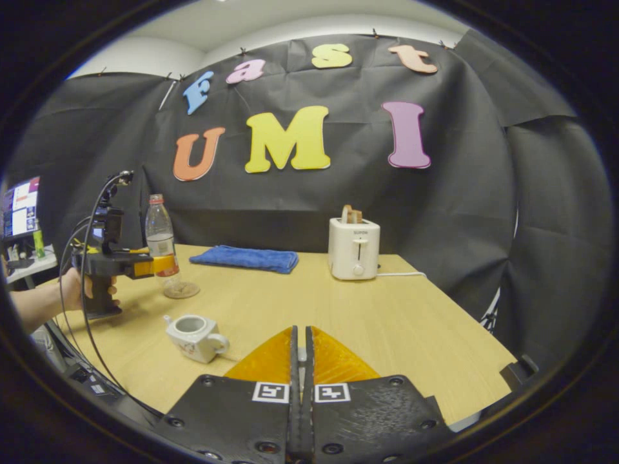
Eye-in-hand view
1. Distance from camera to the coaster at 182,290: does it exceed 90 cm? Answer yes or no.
no
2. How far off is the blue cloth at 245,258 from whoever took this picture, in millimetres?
641 mm
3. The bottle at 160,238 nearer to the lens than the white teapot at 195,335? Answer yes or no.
no
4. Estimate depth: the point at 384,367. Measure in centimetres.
19.5 cm
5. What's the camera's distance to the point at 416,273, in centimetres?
53.9 cm
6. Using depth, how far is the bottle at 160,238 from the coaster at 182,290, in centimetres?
17.4 cm
